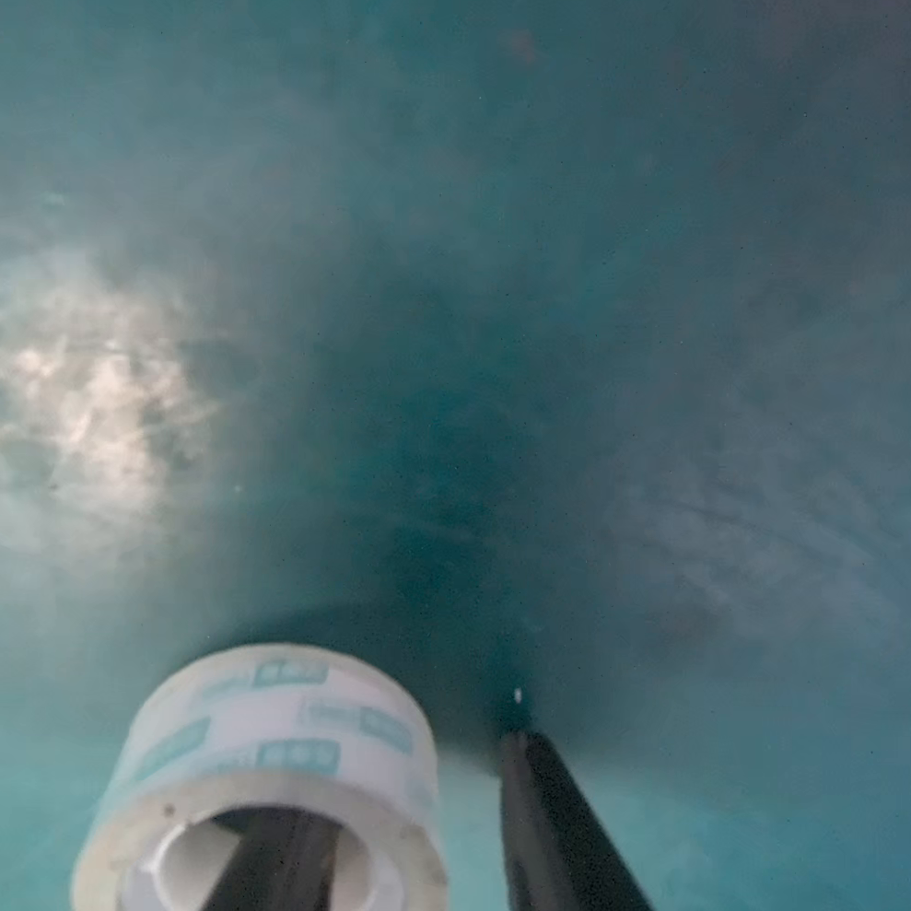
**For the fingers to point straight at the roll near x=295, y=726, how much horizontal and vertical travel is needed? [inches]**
0.5 inches left, then 1.0 inches up

